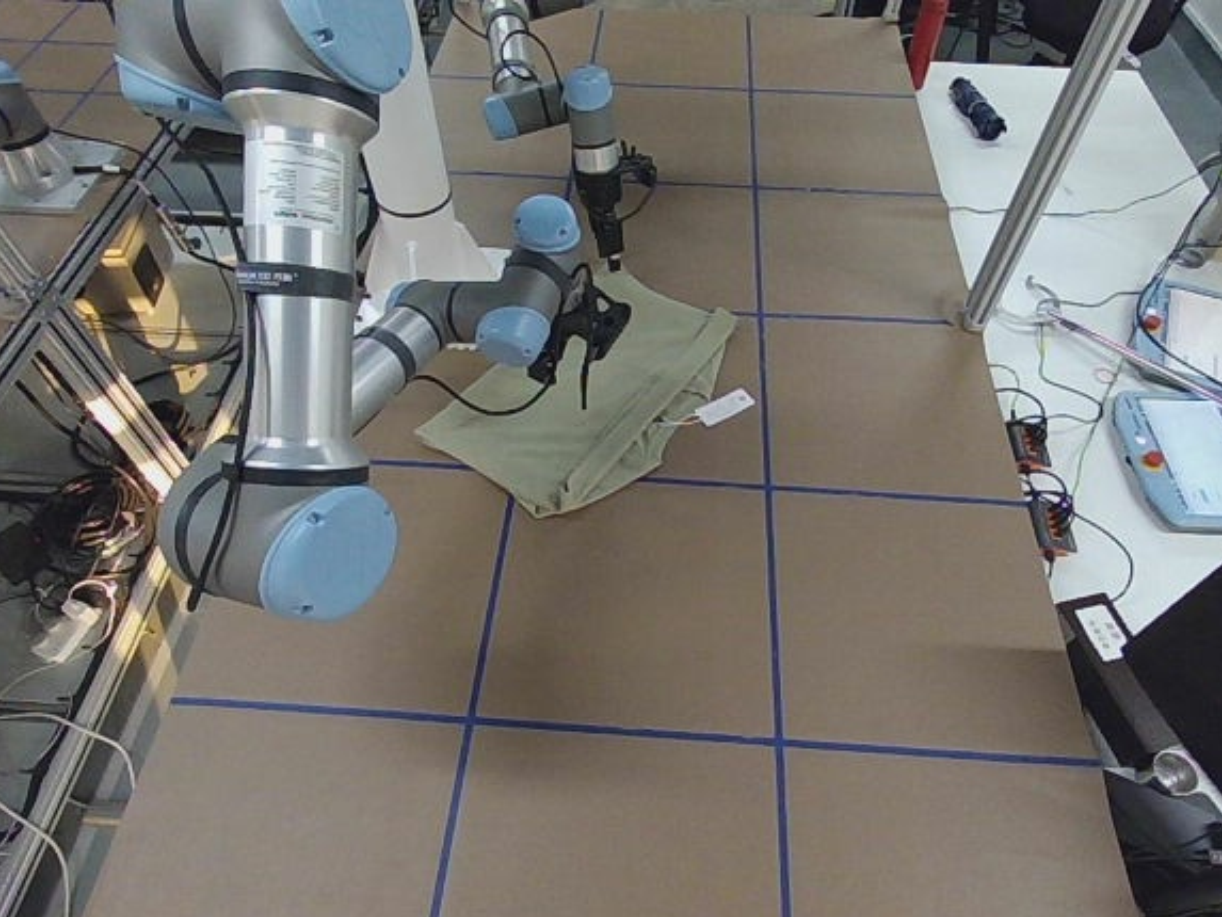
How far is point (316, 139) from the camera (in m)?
0.598
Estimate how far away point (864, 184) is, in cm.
170.4
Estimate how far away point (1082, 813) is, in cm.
95.4
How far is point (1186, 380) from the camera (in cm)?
146.0
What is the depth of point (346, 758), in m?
0.990
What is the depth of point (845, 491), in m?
1.231
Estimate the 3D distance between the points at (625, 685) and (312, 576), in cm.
53.3
